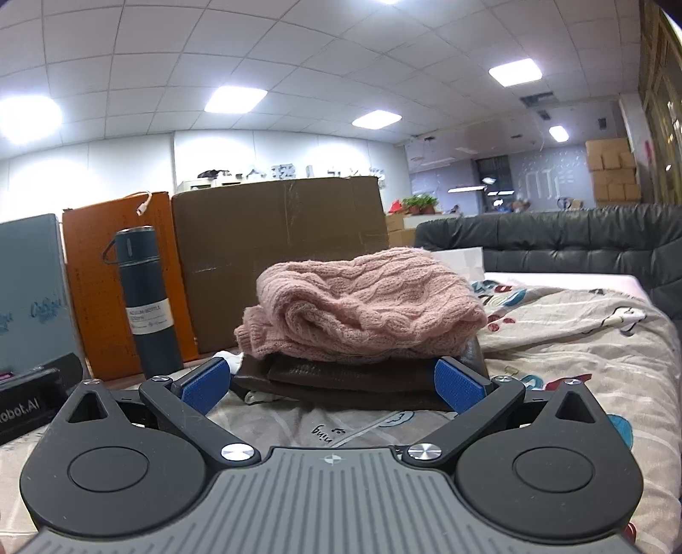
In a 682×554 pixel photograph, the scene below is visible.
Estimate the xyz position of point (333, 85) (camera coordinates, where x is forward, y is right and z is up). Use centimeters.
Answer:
(349.2, 3.4, 252.2)

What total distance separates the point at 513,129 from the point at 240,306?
20.628 feet

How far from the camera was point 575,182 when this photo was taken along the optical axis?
4460mm

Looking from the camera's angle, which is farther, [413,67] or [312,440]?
[413,67]

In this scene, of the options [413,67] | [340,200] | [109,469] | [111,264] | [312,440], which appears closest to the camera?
[109,469]

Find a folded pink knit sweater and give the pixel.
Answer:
[367, 301]

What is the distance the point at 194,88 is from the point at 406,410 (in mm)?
3739

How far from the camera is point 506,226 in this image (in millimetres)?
1506

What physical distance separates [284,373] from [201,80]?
355.6cm

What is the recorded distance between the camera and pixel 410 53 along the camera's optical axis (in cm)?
280.9

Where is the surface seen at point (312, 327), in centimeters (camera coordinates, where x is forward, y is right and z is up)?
(25.4, -1.4, -3.7)

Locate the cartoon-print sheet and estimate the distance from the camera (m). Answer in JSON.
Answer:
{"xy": [567, 341], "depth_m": 0.294}

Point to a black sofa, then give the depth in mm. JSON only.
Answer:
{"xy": [575, 238], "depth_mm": 1175}

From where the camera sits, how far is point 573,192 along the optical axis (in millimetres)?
4527

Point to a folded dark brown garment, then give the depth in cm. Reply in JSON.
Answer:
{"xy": [350, 378], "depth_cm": 25.6}

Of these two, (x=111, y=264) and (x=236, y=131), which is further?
(x=236, y=131)

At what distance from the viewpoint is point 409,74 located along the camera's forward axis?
3.338 meters

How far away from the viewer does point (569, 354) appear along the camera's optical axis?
0.849ft

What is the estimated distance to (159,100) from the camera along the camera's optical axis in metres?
2.734

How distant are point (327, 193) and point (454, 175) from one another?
6.553m

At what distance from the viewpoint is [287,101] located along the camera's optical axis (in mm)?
3716
